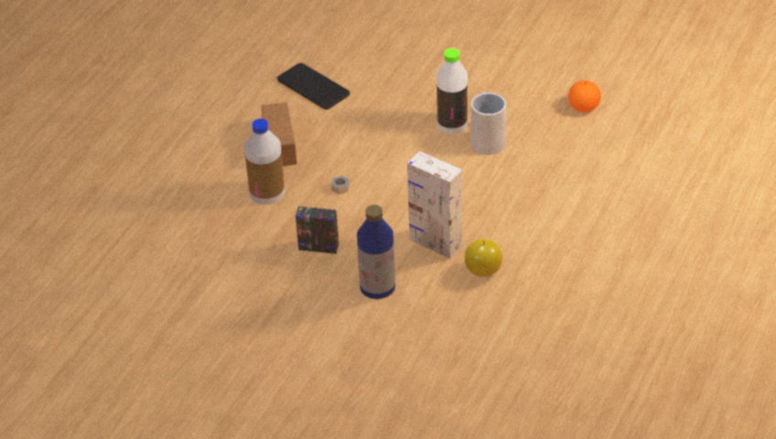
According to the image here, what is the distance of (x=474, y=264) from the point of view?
307.4 cm

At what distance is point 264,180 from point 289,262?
17.9 centimetres

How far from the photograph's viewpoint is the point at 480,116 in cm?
329.5

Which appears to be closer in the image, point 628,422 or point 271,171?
point 628,422

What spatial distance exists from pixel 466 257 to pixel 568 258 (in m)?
0.20

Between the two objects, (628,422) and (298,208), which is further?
(298,208)

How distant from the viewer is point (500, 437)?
2.84 m

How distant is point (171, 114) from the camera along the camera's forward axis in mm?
3477

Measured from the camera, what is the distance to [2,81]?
140.65 inches

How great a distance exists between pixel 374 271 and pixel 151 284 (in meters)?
0.42

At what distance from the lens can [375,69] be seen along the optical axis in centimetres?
356.7

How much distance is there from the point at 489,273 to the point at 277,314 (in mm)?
387

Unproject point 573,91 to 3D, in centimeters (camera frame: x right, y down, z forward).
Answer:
(37.0, -25.7, 341.5)

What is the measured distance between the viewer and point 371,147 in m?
3.38

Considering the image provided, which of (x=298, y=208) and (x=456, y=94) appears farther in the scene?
(x=456, y=94)

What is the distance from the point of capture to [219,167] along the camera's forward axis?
335.3 centimetres

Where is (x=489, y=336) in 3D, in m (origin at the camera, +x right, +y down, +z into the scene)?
(0.178, 0.205, 3.005)
